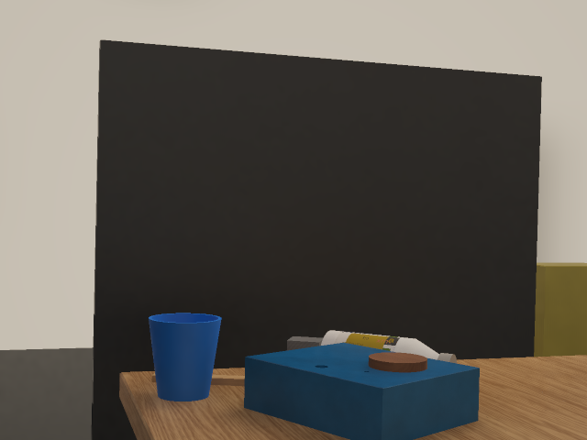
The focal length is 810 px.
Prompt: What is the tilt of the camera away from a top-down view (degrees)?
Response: 89

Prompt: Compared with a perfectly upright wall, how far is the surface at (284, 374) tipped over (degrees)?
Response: 0

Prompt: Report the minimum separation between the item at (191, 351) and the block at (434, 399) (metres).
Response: 0.044

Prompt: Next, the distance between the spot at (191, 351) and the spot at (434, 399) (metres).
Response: 0.235

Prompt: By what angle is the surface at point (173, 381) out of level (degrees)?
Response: 82

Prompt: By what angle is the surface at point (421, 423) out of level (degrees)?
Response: 90

